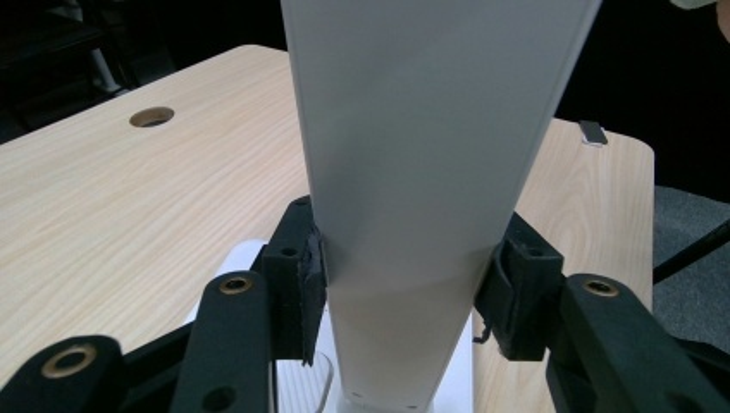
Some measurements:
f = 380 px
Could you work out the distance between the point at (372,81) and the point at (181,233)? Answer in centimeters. 28.5 cm
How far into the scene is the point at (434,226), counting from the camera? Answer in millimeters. 79 mm
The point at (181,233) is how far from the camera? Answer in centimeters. 29.9 cm
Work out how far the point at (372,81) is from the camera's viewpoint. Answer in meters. 0.059 m
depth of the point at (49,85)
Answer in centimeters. 160.1 cm
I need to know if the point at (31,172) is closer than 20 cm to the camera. no
